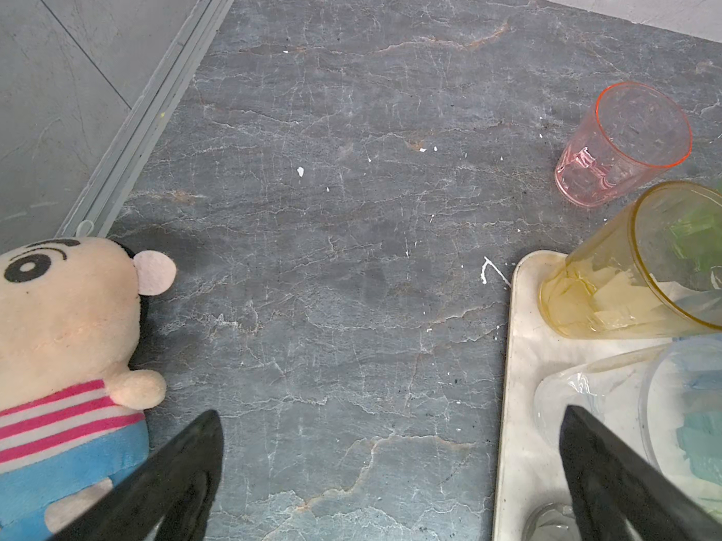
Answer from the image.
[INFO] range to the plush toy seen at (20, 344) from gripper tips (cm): 24
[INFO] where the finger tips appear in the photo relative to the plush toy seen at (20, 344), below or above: below
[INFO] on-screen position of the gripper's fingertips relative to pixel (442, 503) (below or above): above
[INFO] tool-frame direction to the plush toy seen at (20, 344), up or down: down
